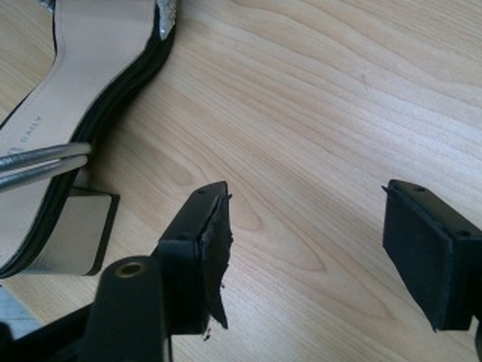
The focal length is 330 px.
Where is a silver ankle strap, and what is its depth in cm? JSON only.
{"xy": [54, 160], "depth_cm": 13.9}
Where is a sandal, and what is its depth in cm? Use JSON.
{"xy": [36, 220], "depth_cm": 14.6}
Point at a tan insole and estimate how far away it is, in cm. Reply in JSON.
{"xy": [103, 26], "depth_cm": 20.5}
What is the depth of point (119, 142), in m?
0.203
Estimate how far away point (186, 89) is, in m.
0.203
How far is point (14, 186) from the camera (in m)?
0.127
